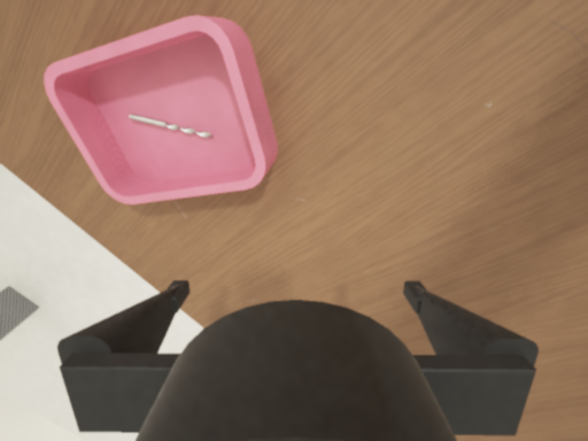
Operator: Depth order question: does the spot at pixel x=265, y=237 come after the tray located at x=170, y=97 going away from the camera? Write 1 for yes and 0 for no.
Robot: 1
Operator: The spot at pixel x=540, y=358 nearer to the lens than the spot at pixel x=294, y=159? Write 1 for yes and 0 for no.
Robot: 0
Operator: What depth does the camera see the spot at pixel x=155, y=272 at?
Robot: approximately 13.4 inches
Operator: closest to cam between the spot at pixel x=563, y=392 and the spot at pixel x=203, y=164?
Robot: the spot at pixel x=203, y=164
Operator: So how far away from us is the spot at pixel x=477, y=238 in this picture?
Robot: approximately 9.2 inches
